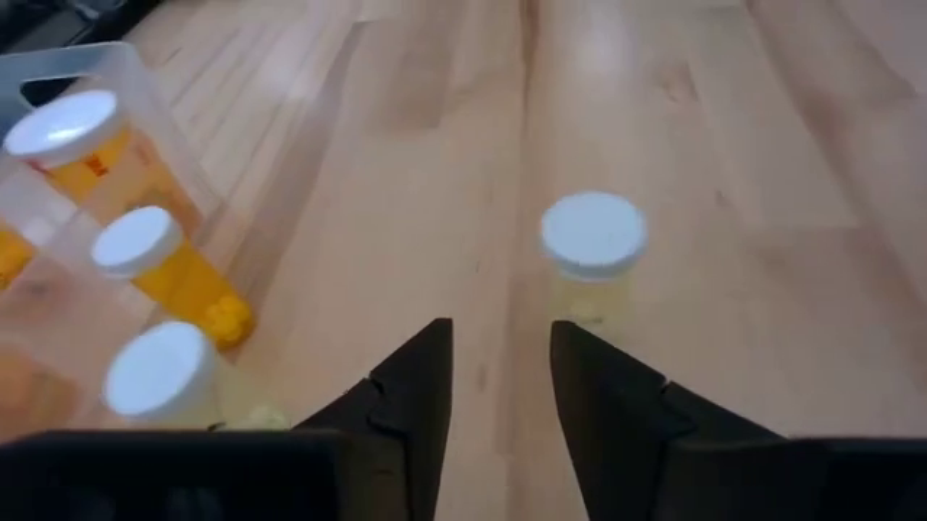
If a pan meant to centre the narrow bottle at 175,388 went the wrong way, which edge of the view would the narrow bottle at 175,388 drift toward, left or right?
left

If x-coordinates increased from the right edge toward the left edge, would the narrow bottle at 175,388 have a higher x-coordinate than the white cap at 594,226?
yes

